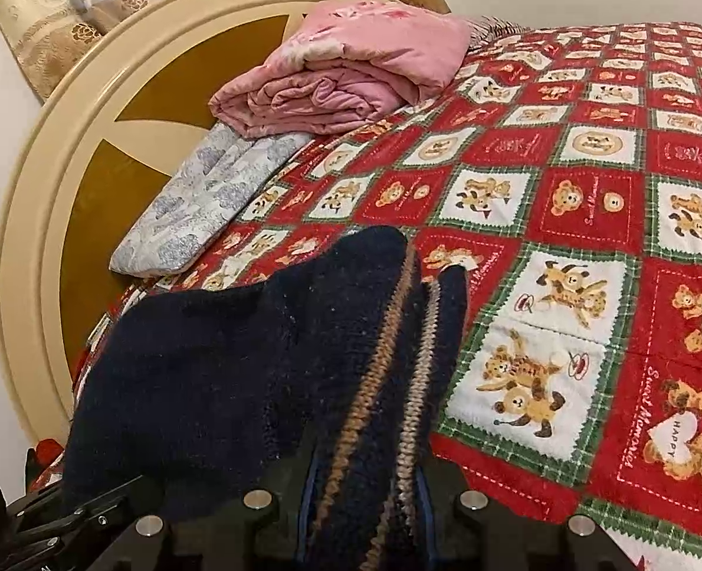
[request] If I'm looking through this camera, how far away is the surface at (350, 271)? Answer in metres. No need to be exact. Just the number.
[reply] 0.12
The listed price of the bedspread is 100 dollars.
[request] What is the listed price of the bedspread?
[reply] 100 dollars
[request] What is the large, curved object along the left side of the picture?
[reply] A headboard
[request] From the camera's point of view, is the surface at (402, 227) or the pink quilt at (352, 70) farther away?
[reply] pink quilt at (352, 70)
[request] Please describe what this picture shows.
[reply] A gripper holds a dark knitted garment with brown and beige stripes above a bed with a red, white and green teddy bear patterned cover, with a folded pink quilt and a pale patterned pillow near the headboard.
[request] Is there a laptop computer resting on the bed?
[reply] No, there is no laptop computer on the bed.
